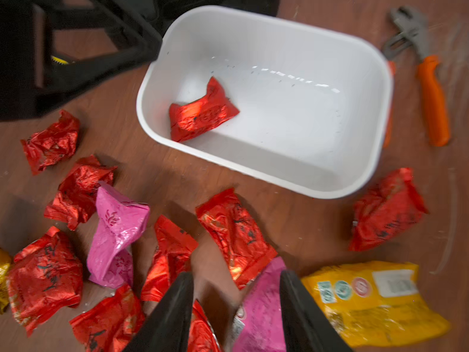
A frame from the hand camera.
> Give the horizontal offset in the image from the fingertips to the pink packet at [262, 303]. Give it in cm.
Right by 2.2 cm
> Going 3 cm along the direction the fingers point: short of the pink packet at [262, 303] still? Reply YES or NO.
YES
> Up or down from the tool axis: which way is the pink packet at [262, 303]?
Down
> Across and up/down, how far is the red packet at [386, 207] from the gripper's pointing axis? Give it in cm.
Right by 15.2 cm, then down by 3.7 cm
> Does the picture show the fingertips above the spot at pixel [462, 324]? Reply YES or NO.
YES
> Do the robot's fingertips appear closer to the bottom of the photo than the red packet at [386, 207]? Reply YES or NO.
YES
